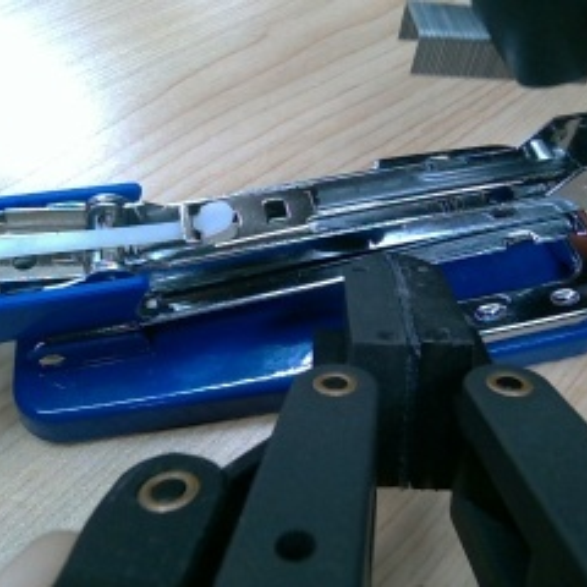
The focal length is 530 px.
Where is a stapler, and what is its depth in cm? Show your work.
Position in the image: (160, 302)
Edges: (217, 198), (246, 414)
Size in pixels = sqrt((246 - 217)^2 + (414 - 198)^2) = 218 px
Physical size ≈ 4.3 cm
Distance from the camera = focal length * physical size / size in pixels = 530 * 4.3 / 218 = 10.5 cm
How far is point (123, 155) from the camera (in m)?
0.153
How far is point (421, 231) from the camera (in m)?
0.109
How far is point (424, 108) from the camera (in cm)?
17.4
